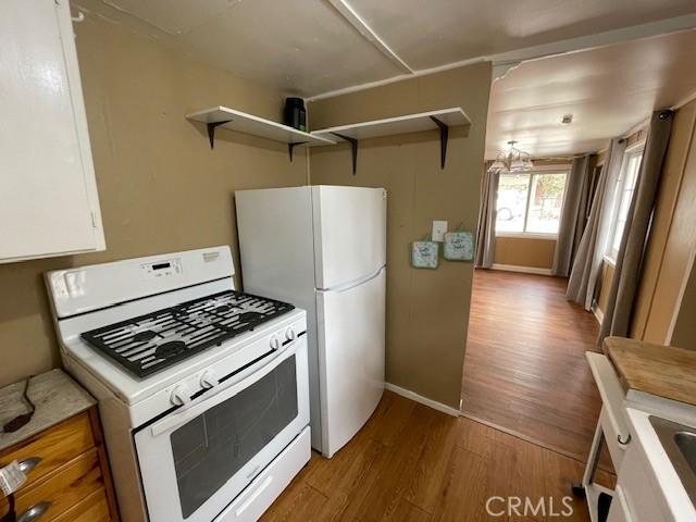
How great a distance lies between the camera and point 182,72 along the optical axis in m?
1.43

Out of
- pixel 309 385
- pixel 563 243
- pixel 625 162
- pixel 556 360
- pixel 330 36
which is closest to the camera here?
pixel 330 36

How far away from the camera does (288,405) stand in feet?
4.56

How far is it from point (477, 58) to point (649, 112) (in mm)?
1988

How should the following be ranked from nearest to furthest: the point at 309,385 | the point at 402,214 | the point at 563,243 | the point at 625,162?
the point at 309,385
the point at 402,214
the point at 625,162
the point at 563,243

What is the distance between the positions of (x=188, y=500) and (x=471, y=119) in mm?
2156

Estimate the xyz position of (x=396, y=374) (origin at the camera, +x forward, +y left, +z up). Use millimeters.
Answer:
(2236, -373, -876)

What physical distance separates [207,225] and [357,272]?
34.6 inches

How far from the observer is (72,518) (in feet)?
3.17

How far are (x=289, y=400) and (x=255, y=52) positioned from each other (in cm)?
172

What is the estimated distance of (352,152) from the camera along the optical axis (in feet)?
6.71

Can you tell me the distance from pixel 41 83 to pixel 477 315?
403 centimetres

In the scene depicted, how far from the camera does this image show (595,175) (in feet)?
15.8

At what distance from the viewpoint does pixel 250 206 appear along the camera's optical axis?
5.32ft

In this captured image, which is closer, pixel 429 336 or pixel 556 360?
pixel 429 336

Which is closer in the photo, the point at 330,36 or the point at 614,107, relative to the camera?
the point at 330,36

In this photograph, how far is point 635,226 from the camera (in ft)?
8.00

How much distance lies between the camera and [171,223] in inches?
57.7

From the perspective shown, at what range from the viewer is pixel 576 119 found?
262cm

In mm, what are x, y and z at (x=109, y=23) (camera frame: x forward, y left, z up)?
(1181, 972, 967)

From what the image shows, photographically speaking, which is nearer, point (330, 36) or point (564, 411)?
point (330, 36)

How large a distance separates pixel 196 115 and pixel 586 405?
3.12 metres

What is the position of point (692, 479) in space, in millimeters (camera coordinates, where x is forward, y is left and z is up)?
(692, -822, -521)
